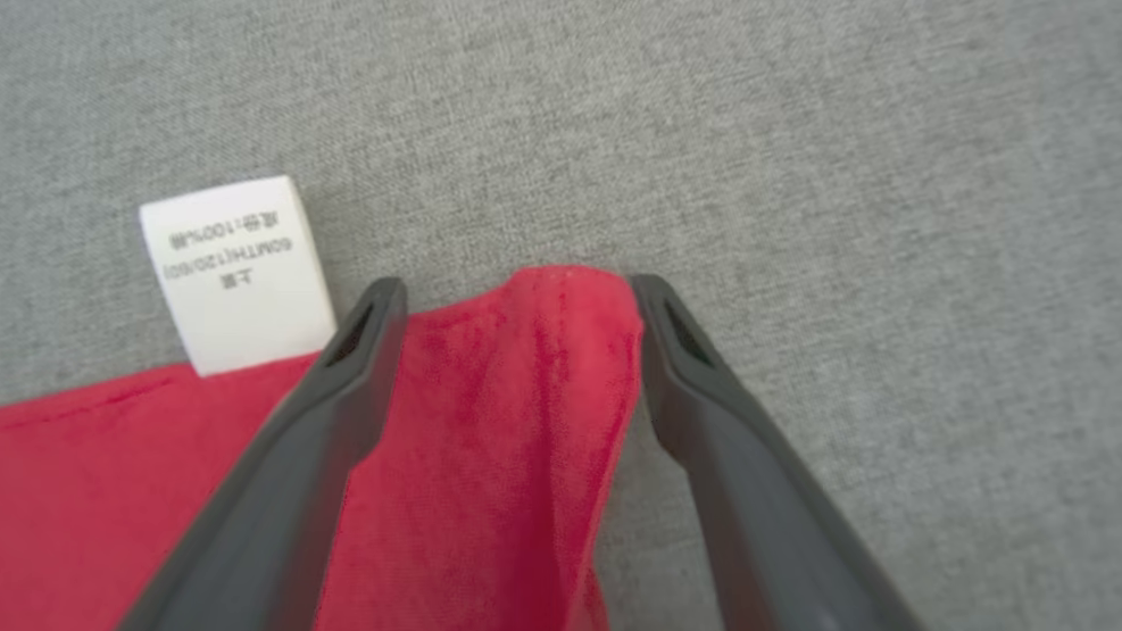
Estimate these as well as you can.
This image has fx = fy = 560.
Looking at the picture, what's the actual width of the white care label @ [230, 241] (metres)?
0.026 metres
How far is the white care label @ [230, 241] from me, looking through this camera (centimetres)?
9.2 centimetres
